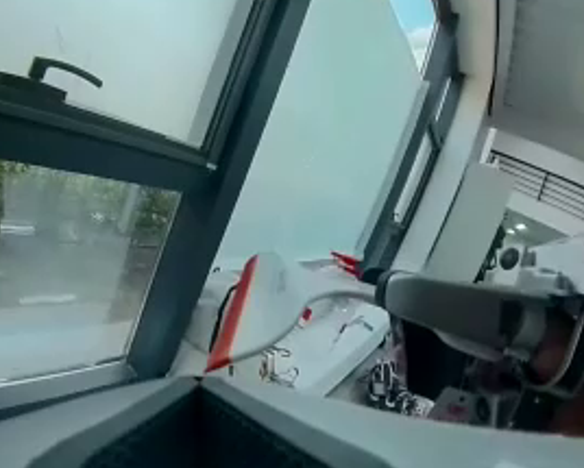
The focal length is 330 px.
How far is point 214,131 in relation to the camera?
0.704 metres

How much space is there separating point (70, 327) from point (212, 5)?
2.896ft

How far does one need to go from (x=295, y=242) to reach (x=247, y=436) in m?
1.426

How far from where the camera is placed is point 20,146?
37.8 cm

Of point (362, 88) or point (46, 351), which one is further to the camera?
point (362, 88)

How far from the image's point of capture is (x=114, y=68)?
0.491m

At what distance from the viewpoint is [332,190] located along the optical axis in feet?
5.244

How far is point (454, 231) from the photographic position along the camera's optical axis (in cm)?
283.0

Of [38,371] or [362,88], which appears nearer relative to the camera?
[38,371]

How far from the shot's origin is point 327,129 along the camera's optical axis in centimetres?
132.4

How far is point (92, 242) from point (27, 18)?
509 millimetres

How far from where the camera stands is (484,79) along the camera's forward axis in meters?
2.769

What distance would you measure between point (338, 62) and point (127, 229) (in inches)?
38.67

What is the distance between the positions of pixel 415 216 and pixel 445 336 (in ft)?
9.889

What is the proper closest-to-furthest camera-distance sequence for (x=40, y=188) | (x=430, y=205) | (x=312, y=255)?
1. (x=40, y=188)
2. (x=312, y=255)
3. (x=430, y=205)

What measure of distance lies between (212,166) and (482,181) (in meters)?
2.721

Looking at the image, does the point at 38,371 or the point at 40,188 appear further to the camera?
the point at 38,371

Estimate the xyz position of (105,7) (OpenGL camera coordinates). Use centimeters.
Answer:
(-29.8, 39.7, -42.5)

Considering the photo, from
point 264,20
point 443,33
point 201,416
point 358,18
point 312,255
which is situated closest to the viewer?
point 201,416

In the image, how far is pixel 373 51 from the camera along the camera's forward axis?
1.383m

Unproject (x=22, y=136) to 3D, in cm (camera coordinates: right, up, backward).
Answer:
(-40.1, 15.1, -37.3)

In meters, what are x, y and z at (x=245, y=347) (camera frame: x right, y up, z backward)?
(-0.019, -0.050, -0.140)

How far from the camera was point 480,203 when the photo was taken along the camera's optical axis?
2.737 metres
